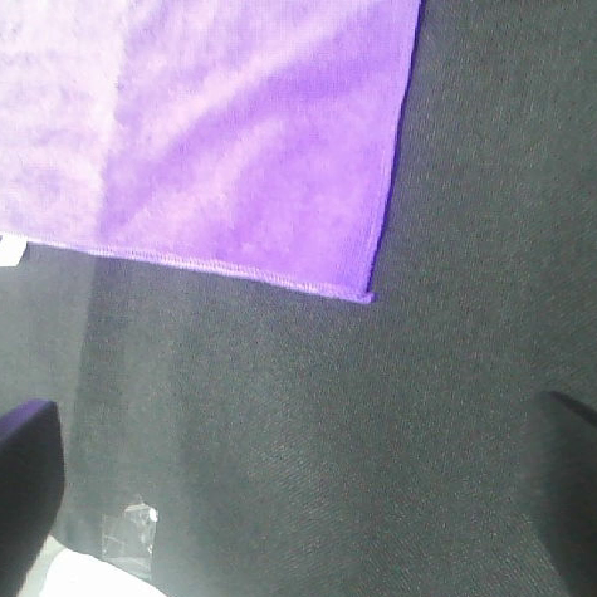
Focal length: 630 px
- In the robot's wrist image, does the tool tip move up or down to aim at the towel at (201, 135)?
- Up.
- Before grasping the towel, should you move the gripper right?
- Nope.
